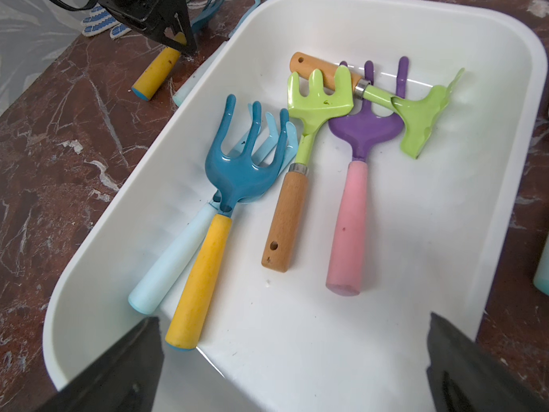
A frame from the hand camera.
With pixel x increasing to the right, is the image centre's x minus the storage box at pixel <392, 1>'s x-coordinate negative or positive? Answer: negative
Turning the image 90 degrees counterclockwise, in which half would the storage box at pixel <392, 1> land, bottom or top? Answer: top
